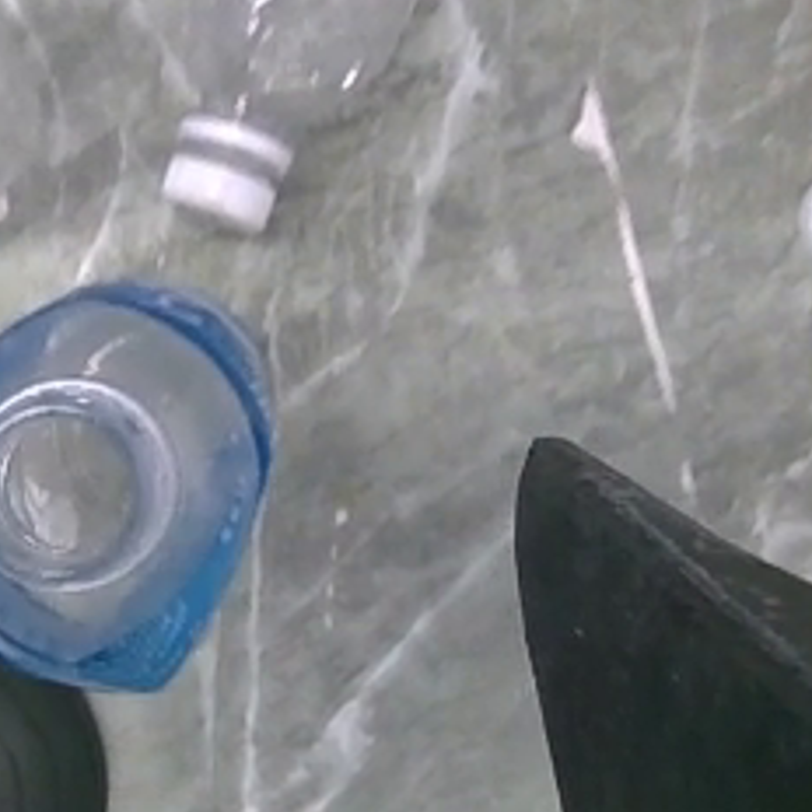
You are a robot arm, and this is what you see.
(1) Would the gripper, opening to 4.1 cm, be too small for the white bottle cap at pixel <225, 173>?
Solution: No
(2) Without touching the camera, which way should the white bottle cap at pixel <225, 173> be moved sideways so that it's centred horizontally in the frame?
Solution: Right
